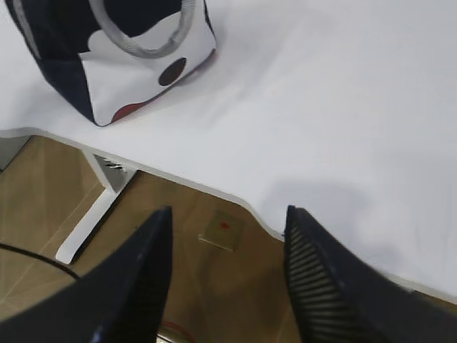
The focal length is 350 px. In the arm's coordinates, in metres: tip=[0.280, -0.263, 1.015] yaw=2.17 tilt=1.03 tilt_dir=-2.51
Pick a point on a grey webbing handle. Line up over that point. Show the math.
Grey webbing handle: at (118, 37)
Where the gripper would land: (239, 335)
Error right in the image: about -0.118 m
Error up in the image: about 0.276 m
Image right, in the arm's axes = (cos(yaw), sin(yaw)) = (cos(2.17), sin(2.17)) = (-0.564, 0.826)
Image up, in the arm's axes = (-sin(yaw), cos(yaw)) = (-0.826, -0.564)
Move = error right * image right + error up * image up = -0.118 * (-0.564, 0.826) + 0.276 * (-0.826, -0.564) = (-0.161, -0.253) m
Goal = tip + move = (0.280, -0.263) + (-0.161, -0.253) = (0.119, -0.516) m
Length of the move = sqrt((-0.161)^2 + (-0.253)^2) = 0.300 m
Already lined up (within 0.02 m)? 0.300 >= 0.02, so no
